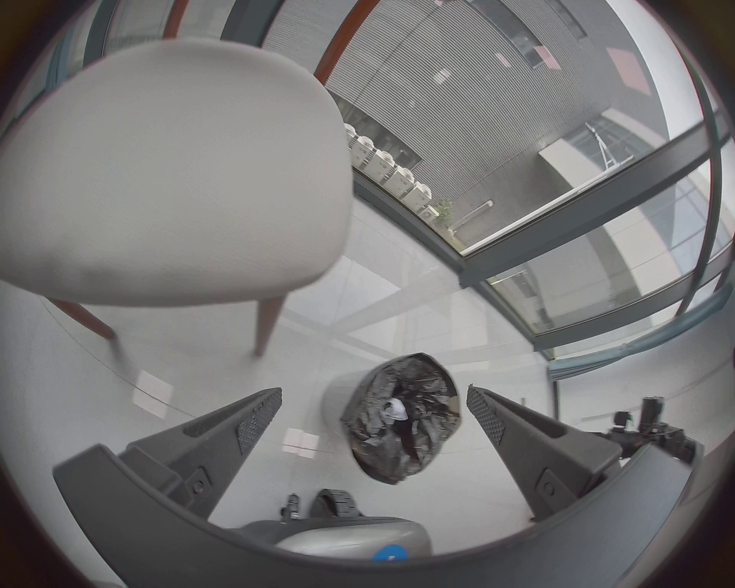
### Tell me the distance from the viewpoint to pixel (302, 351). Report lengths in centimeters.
Maybe 41.1 cm.

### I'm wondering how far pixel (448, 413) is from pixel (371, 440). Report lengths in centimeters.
It comes to 18.1 cm.

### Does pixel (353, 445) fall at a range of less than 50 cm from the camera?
yep

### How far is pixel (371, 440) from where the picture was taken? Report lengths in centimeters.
Estimated at 24.9 cm.

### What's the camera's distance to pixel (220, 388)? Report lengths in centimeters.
29.6 cm, roughly.

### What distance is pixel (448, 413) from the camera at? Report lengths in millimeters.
340 mm.

